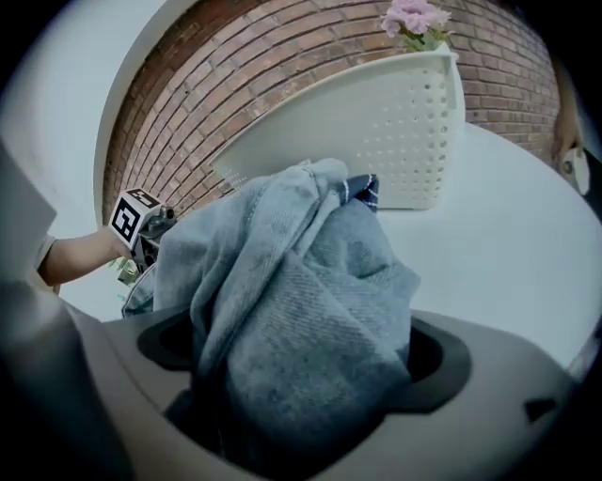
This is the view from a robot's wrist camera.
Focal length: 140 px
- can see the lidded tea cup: no
- the spot at column 231, row 145 distance from viewpoint (cm): 15.9
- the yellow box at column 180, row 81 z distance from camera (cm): yellow box not visible
